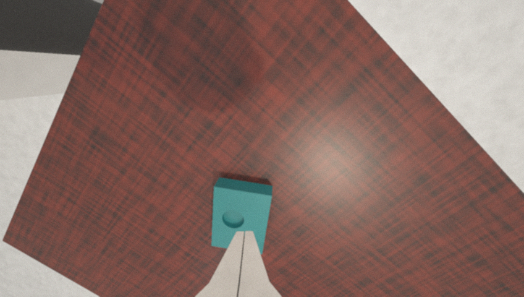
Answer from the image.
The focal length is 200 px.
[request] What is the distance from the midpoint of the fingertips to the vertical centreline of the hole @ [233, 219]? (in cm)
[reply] 7cm
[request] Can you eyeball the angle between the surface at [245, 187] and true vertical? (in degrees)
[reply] 0 deg
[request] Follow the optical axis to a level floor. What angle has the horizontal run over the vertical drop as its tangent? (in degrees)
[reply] 22 deg
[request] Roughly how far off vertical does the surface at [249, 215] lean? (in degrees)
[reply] 90 deg
